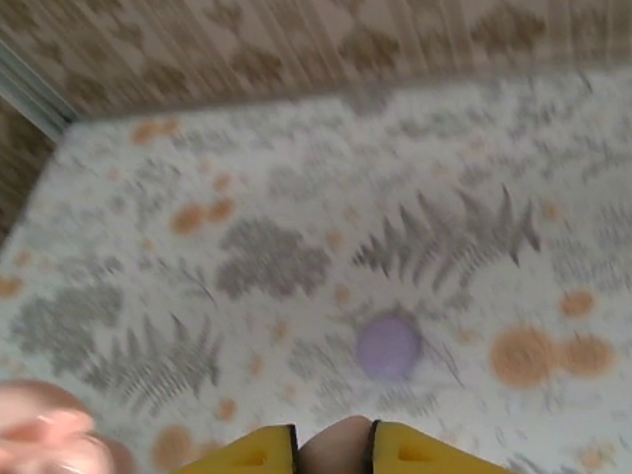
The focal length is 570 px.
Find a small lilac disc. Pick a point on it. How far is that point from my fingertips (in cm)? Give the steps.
Where the fingertips would meet: pixel (331, 455), depth ≈ 9.3 cm
Small lilac disc: pixel (388, 340), depth ≈ 42.2 cm
Forward = object depth - fingertip depth = 42.2 - 9.3 = 32.9 cm
Right of the fingertips ≈ 4.7 cm
Down from the fingertips ≈ 4.0 cm
Total distance = √(forward² + right² + down²) = √(32.9² + 4.7² + 4.0²) = 33.5 cm
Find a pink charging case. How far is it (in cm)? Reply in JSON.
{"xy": [18, 444], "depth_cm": 14.8}
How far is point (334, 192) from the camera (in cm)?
54.7
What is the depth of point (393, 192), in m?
0.520
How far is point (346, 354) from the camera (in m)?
0.455
